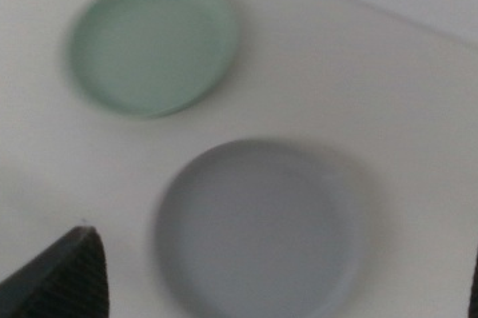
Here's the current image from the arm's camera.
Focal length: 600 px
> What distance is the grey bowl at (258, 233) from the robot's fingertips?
16.3 inches
